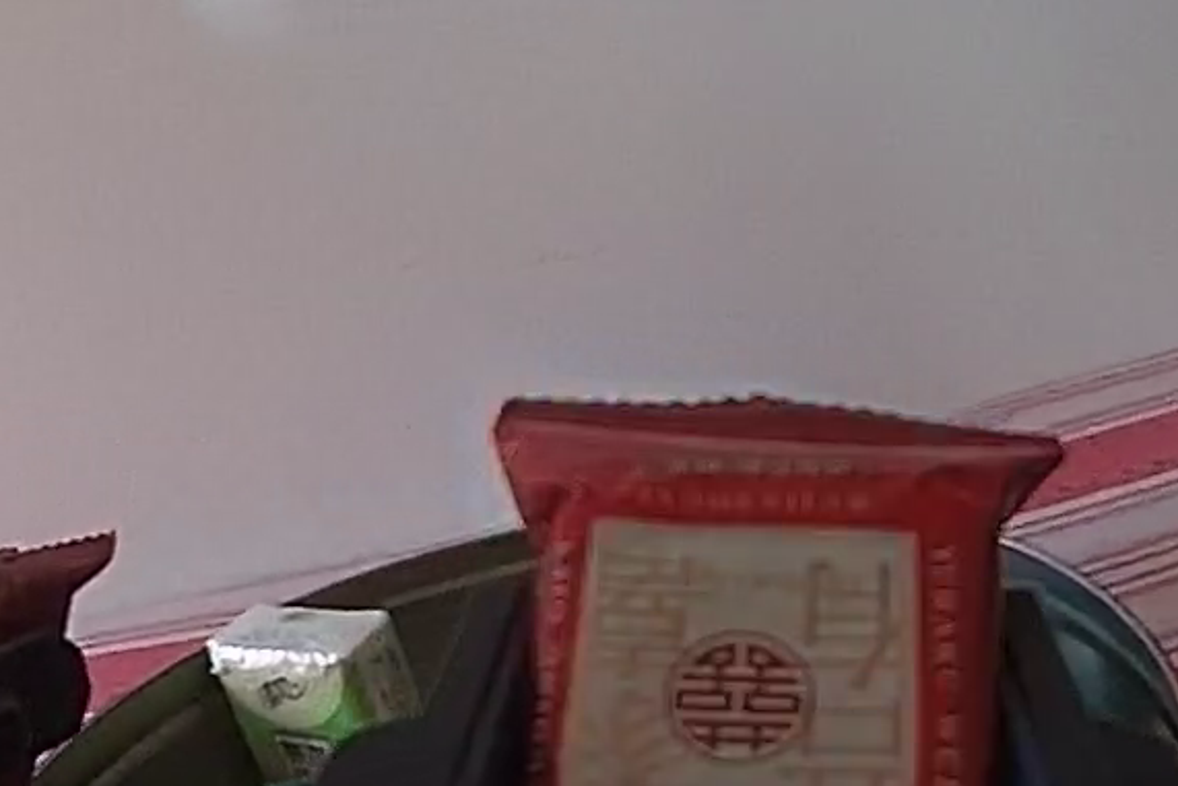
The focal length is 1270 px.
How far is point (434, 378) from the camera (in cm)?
58.7
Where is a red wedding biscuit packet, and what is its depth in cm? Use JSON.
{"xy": [764, 723], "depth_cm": 9.6}
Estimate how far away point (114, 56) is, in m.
0.519
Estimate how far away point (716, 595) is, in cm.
10.2
